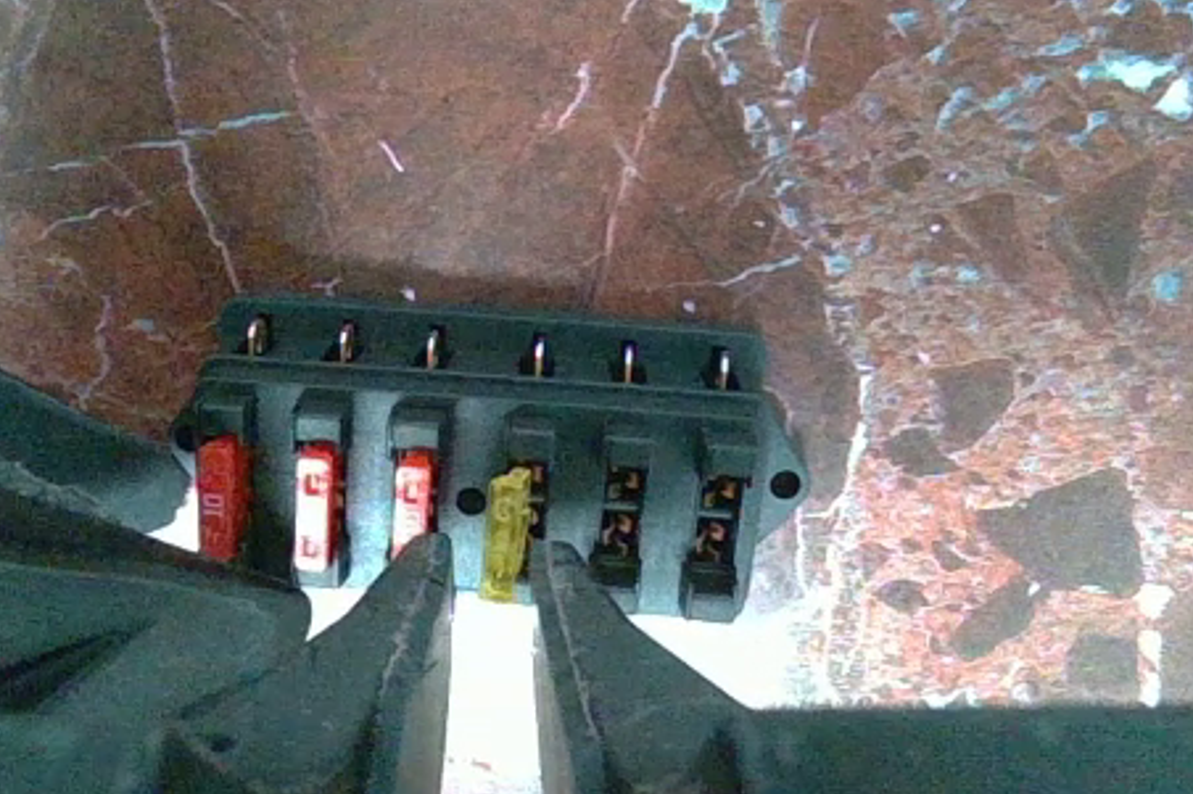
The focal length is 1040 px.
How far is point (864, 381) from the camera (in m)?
0.18
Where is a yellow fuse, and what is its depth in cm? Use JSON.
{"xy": [510, 491], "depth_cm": 16.2}
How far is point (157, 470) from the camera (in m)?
0.18
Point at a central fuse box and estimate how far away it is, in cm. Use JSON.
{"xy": [352, 426], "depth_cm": 16.7}
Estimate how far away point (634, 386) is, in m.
0.17
